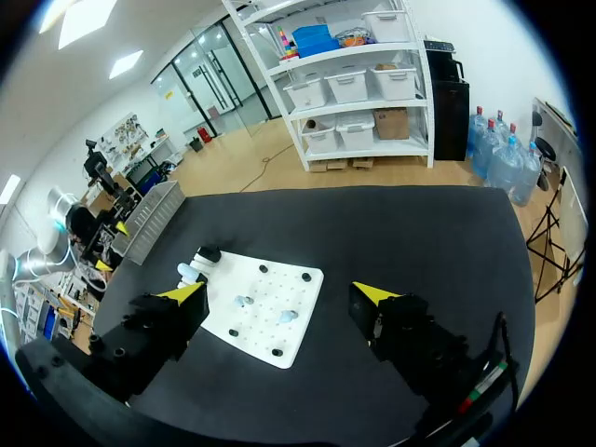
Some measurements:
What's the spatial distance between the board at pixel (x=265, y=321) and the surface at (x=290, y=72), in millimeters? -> 2005 mm
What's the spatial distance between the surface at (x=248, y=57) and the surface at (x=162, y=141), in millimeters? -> 2557 mm
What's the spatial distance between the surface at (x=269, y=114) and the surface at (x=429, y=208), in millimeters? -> 3674 mm
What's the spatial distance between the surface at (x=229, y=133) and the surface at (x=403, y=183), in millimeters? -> 3614 mm
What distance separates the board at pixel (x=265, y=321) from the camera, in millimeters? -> 263 mm
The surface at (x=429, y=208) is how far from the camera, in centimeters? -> 28.1 cm
